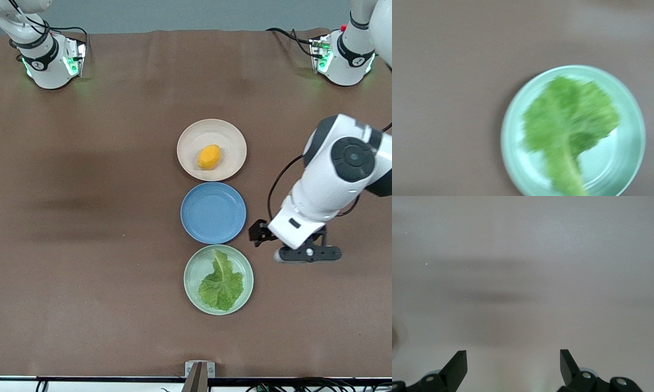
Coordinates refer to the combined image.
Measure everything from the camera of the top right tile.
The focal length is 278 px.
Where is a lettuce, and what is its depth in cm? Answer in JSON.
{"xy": [569, 127], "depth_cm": 36.9}
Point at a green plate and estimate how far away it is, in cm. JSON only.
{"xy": [622, 155], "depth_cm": 39.9}
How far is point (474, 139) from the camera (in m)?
0.373
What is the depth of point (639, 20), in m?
0.415
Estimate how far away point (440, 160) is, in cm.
36.5
